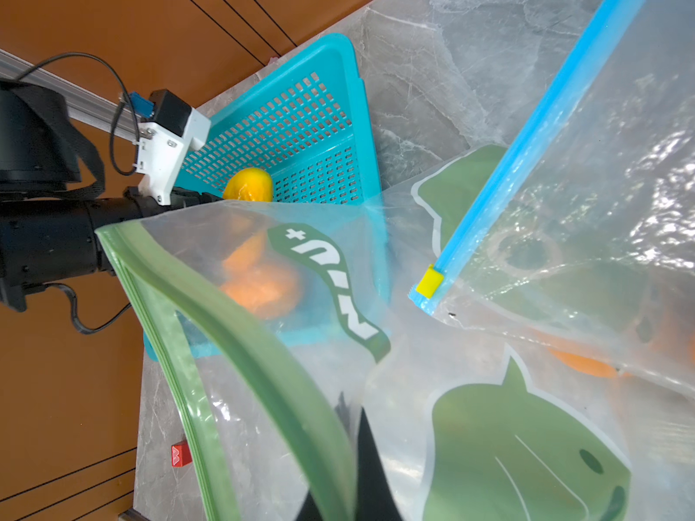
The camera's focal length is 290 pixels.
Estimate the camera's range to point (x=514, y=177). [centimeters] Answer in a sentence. The range from the camera to point (x=514, y=177) is 11.0 cm.
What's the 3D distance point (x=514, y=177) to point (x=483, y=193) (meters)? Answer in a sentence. The actual distance between point (x=514, y=177) and point (x=483, y=193) is close to 0.013 m.
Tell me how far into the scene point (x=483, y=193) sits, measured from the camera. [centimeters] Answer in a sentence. From where the picture was taken, point (x=483, y=193) is about 11.9 cm away.
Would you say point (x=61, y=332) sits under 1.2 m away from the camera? Yes
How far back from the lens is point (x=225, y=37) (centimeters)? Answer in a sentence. In this image, the depth of point (x=225, y=37) is roughly 45.1 cm.
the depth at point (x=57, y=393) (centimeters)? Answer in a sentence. From where the picture was taken, point (x=57, y=393) is about 50.8 cm away.
